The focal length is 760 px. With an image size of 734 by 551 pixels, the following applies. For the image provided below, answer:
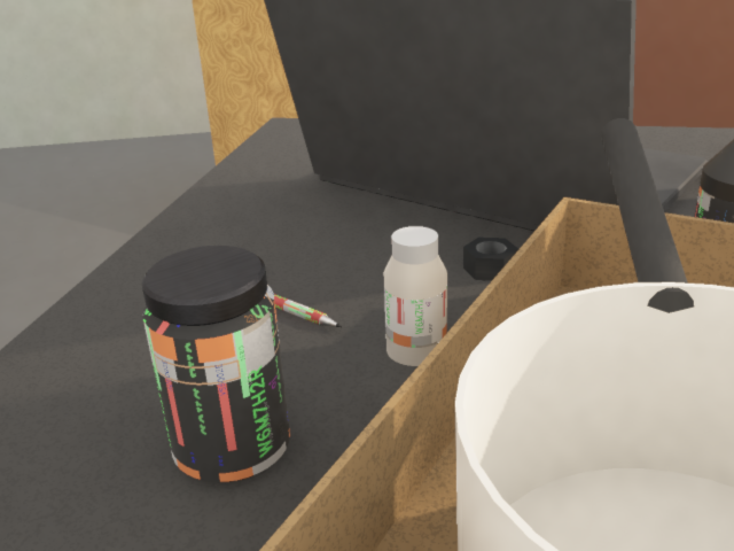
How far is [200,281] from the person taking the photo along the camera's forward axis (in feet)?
1.261

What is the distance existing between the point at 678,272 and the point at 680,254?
0.182 meters

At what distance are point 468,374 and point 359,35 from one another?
1.444ft

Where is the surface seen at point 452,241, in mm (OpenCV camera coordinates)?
(77, -30, 685)

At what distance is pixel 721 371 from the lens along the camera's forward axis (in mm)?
377

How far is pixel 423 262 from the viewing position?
48.8cm

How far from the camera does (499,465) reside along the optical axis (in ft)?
1.221

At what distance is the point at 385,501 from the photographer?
376mm

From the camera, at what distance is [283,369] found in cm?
52.1

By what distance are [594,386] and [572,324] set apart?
0.140ft

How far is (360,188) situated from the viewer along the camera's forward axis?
0.801 metres

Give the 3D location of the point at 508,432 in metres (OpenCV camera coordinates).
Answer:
(0.068, 0.076, 0.370)

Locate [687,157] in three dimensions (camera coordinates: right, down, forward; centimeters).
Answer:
(33.6, -12.3, 80.9)

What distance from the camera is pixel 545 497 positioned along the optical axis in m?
0.398

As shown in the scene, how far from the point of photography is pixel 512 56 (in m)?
0.591

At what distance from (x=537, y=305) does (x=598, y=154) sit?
29.1 centimetres

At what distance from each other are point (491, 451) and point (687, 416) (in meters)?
0.111
